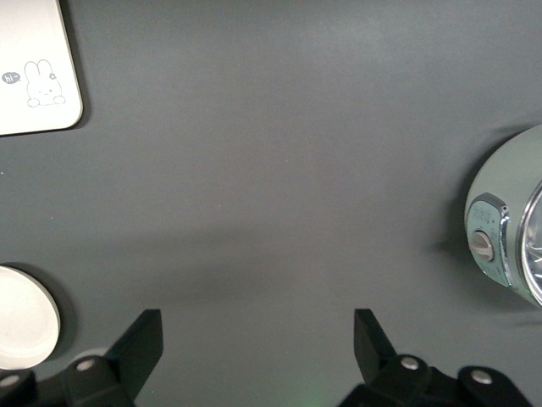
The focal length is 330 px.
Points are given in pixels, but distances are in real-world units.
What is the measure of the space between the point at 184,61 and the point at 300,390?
1.922 ft

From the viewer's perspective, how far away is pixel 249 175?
1.645 ft

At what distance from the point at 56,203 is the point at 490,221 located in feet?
2.09

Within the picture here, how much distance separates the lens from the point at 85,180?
51.8 centimetres

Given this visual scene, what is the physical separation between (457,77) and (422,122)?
0.245 ft

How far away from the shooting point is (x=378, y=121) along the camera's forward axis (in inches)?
18.61

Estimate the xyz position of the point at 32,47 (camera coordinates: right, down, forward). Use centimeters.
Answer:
(-34.9, -22.8, 47.2)

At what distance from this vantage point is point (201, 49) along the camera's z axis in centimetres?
46.2

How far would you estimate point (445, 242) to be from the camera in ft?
1.68

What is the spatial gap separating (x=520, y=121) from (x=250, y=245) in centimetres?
43.6

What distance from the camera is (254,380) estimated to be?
0.59 m

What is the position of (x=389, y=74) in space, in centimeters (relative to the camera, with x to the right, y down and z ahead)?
(16.3, -18.3, 45.6)

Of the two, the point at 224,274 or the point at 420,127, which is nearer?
the point at 420,127

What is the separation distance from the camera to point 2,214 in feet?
1.77

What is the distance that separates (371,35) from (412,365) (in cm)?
45.4

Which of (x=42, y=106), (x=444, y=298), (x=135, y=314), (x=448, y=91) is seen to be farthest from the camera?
(x=135, y=314)

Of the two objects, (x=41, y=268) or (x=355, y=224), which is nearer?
(x=355, y=224)

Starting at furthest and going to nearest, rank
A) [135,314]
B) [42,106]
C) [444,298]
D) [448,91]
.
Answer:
[135,314]
[444,298]
[42,106]
[448,91]

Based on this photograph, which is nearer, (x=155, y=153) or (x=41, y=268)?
(x=155, y=153)

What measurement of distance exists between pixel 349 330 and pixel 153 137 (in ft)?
1.47

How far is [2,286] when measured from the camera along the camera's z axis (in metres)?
0.56

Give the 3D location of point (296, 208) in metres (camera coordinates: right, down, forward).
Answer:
(0.037, 0.005, 0.510)

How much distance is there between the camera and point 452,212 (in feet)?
1.64
